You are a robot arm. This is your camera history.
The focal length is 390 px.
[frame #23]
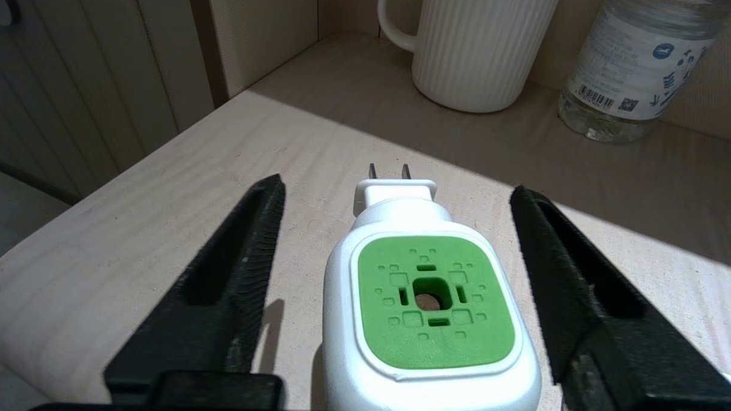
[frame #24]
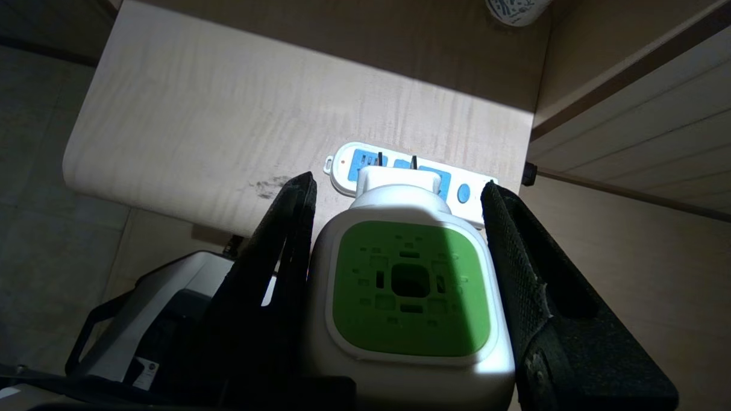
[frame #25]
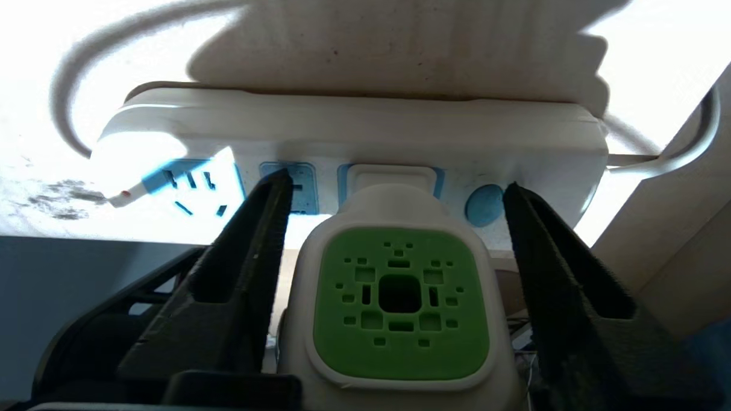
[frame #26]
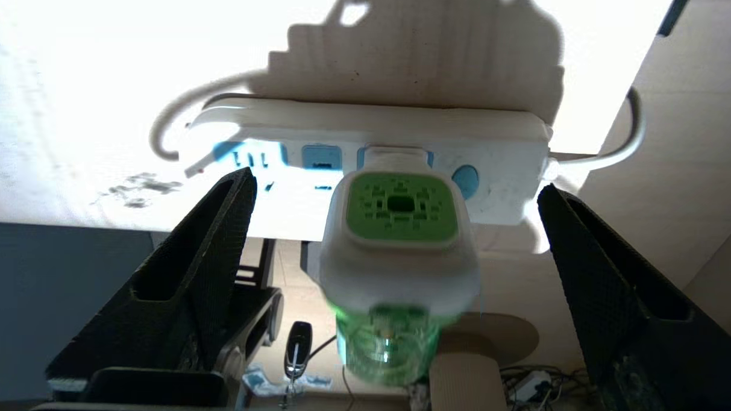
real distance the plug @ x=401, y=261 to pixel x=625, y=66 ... 14.5 cm.
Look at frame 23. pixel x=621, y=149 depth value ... 28.3 cm.
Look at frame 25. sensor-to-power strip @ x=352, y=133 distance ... 12.5 cm.
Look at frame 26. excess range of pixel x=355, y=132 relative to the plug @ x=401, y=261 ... 5.9 cm.
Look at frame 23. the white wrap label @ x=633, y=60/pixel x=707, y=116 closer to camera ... The white wrap label @ x=633, y=60.
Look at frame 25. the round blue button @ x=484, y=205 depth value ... 13.4 cm.
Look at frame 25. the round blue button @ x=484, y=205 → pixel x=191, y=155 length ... 10.0 cm.
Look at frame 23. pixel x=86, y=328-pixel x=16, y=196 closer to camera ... Pixel x=86, y=328.
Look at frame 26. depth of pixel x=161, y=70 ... 18.7 cm.
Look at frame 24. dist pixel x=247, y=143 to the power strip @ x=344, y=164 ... 11.0 cm.
